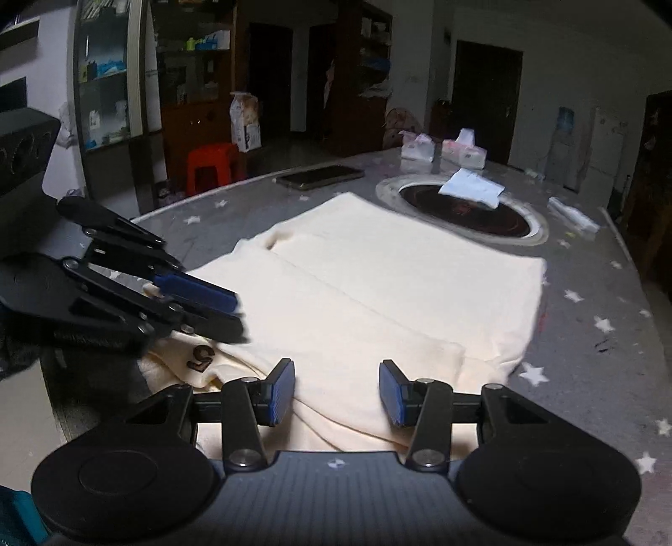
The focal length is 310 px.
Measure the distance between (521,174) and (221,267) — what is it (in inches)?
37.06

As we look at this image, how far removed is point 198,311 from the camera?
162 millimetres

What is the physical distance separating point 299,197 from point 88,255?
0.354 meters

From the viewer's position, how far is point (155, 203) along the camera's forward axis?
1602 mm

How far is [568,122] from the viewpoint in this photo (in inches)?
117.20

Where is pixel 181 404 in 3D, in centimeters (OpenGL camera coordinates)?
(-4.3, -3.1, -7.5)

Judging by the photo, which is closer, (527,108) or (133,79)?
(133,79)

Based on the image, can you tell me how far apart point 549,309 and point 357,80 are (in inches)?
154.32

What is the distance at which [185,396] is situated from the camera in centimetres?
8.0

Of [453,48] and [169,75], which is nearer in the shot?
[169,75]

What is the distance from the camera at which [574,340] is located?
0.221m

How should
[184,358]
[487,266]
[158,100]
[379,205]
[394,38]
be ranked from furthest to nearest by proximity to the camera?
1. [394,38]
2. [158,100]
3. [379,205]
4. [487,266]
5. [184,358]

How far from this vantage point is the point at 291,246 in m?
0.311

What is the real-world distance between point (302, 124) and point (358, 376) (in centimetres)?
504.1

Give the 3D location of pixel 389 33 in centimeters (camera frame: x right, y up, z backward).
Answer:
(72.5, 349.7, -312.7)

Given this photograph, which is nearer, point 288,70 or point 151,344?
point 151,344

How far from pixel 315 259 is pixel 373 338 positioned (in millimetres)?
121

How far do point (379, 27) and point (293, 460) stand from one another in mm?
4555

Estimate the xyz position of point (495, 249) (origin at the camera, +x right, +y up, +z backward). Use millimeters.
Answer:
(201, 53, -356)

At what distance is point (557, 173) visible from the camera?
340.5cm

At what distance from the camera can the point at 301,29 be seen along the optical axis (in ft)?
11.833

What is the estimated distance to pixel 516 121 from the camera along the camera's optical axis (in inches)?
138.49

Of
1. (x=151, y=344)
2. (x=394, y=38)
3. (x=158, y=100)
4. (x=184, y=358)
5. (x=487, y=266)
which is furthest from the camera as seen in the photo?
(x=394, y=38)
